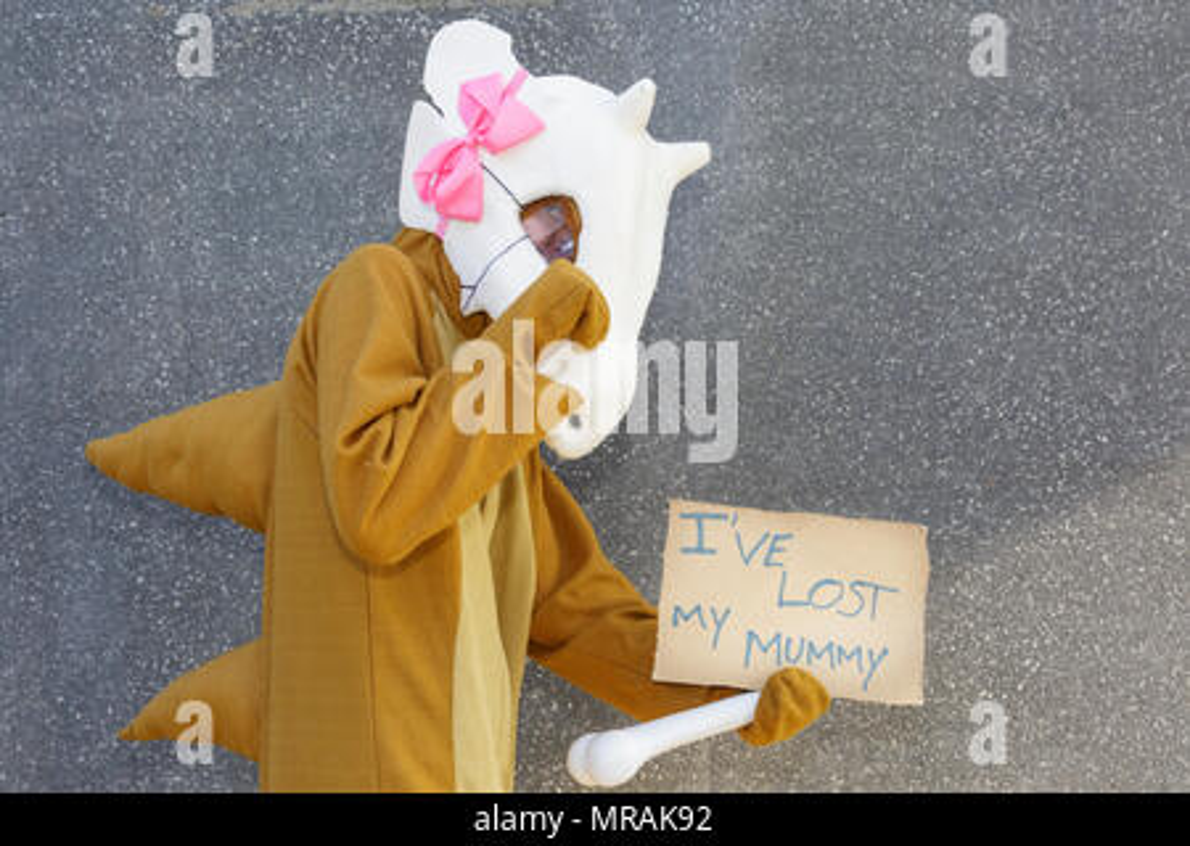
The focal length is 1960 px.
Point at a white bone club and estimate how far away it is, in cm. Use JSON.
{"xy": [651, 741], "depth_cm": 221.8}
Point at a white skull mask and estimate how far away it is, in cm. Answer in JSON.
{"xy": [575, 170], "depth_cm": 219.1}
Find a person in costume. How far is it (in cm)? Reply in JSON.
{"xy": [432, 487], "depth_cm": 208.0}
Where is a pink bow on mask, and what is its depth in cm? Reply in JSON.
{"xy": [461, 154], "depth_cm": 219.2}
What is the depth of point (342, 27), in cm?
266.4
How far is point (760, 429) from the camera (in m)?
2.686
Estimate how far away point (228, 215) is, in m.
2.664
